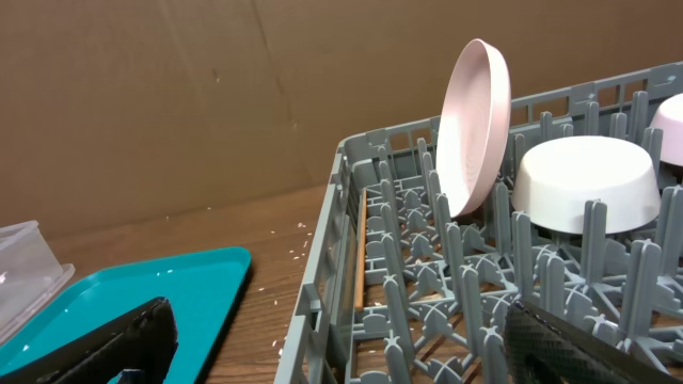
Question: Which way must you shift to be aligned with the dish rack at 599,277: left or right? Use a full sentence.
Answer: With the gripper as reference, the dish rack sits to the right.

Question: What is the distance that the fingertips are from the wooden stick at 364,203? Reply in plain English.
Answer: Straight-line range from the fingertips to the wooden stick at 364,203: 40.3 cm.

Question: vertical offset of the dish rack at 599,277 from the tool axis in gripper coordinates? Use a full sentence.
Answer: The up/down offset of the dish rack at 599,277 from the tool axis, in the gripper's own frame, is 10.8 cm down.

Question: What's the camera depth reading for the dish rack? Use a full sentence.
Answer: The distance between the camera and the dish rack comes out to 27.7 cm.

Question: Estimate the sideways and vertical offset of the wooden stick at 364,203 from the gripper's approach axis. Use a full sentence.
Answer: In gripper coordinates, pointing the fingers straight at the wooden stick at 364,203 calls for a shift of 3.4 cm right and 15.1 cm down.

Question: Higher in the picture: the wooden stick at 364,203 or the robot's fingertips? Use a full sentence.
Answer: In the picture, the wooden stick at 364,203 appears higher than the robot's fingertips.

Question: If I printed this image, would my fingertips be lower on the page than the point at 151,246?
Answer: Yes.

